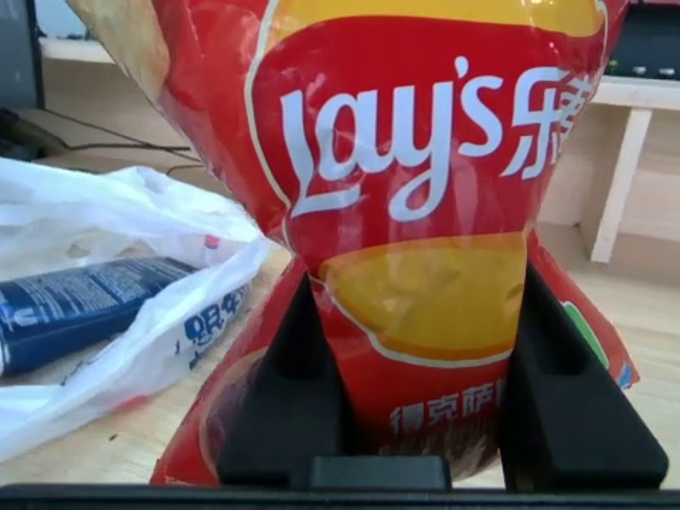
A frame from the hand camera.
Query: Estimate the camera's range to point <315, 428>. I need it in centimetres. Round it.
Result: The depth of point <315, 428> is 7 cm.
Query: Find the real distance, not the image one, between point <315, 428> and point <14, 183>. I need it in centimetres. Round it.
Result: The distance from point <315, 428> to point <14, 183> is 48 cm.
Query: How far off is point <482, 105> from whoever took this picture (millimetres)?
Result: The distance from the camera to point <482, 105> is 63 mm.
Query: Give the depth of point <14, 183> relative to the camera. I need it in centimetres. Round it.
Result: Seen from the camera, point <14, 183> lies at a depth of 45 cm.
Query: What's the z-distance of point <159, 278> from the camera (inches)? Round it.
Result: Looking through the camera, point <159, 278> is about 15 in away.
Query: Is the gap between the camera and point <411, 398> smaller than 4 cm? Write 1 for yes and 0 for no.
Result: 0
